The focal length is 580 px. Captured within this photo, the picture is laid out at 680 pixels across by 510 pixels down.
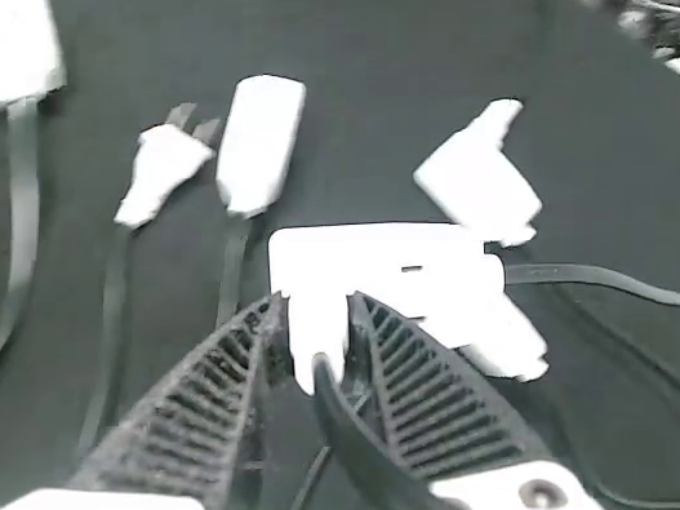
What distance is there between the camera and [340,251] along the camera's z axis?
141 mm

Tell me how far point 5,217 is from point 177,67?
0.100m

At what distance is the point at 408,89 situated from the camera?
30.3 centimetres

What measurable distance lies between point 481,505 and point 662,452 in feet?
0.807

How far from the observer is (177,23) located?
0.937 ft

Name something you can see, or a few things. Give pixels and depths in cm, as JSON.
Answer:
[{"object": "sockets", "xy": [5, 35], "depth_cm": 24.1}, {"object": "plug", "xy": [161, 168], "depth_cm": 25.2}, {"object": "white socket block", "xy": [380, 280], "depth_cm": 13.8}]

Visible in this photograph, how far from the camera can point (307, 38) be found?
0.299 m

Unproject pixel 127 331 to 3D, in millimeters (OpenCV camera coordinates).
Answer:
(-84, 30, 238)

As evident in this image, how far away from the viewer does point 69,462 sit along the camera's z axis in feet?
0.724

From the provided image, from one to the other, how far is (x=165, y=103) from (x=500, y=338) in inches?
7.17

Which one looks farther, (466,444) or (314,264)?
(314,264)

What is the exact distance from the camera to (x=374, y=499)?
0.264 feet

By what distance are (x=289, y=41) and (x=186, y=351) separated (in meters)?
0.162

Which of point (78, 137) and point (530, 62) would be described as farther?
point (530, 62)

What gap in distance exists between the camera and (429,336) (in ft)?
0.366

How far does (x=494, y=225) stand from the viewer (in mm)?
271

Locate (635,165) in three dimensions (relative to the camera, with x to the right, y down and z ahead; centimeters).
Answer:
(16.5, -5.0, 32.2)

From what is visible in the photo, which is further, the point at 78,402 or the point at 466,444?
the point at 78,402
